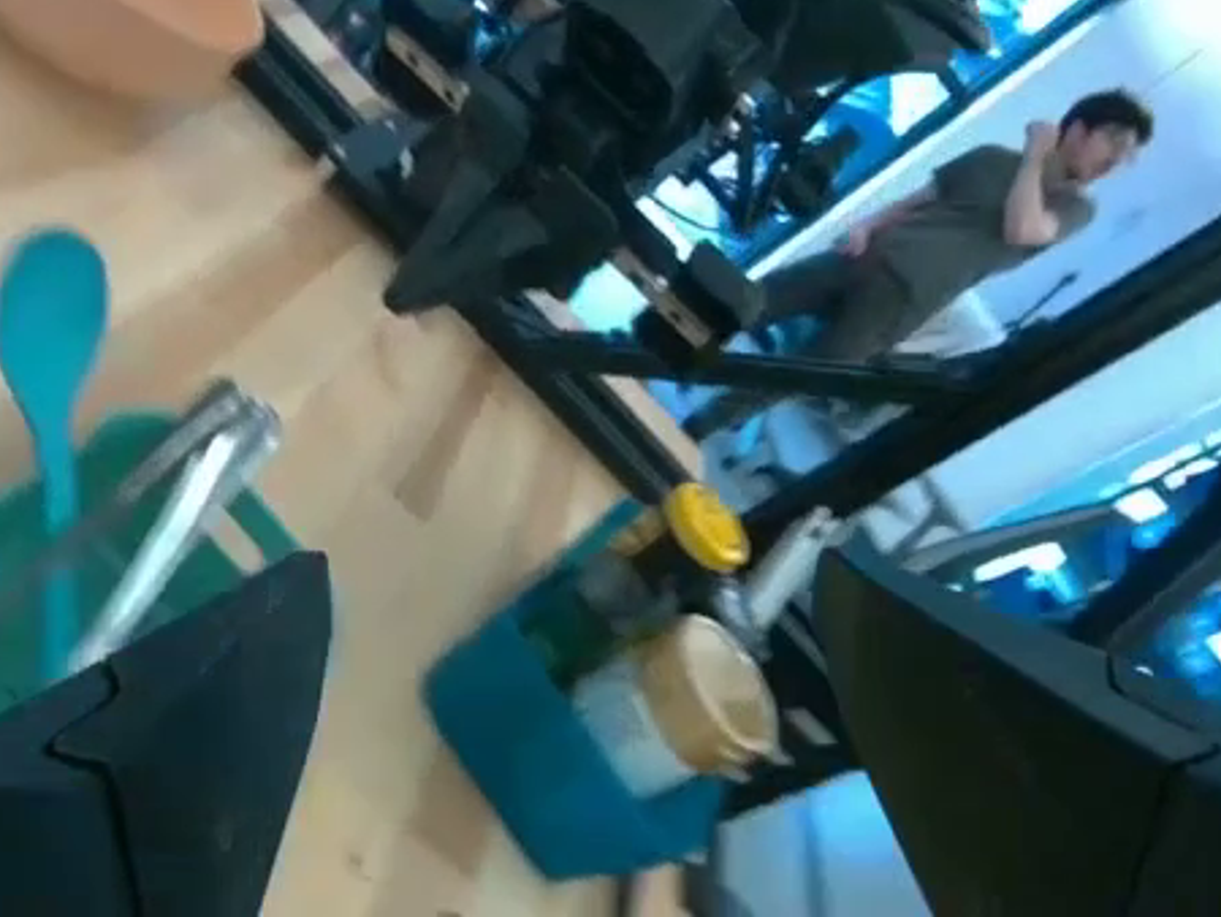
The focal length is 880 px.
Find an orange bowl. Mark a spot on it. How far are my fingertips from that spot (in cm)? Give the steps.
Where the fingertips would meet: pixel (589, 591), depth ~ 11.0 cm
Orange bowl: pixel (131, 12), depth ~ 39.1 cm
Ahead = object depth - fingertip depth = 39.1 - 11.0 = 28.1 cm
Right of the fingertips ~ -17.9 cm
Down from the fingertips ~ -21.0 cm
Total distance = sqrt(ahead**2 + right**2 + down**2) = sqrt(28.1**2 + (-17.9)**2 + (-21.0)**2) = 39.4 cm
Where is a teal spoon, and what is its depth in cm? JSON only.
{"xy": [52, 291], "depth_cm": 27.0}
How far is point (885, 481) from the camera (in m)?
0.622
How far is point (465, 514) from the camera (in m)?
0.494
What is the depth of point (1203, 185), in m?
2.964
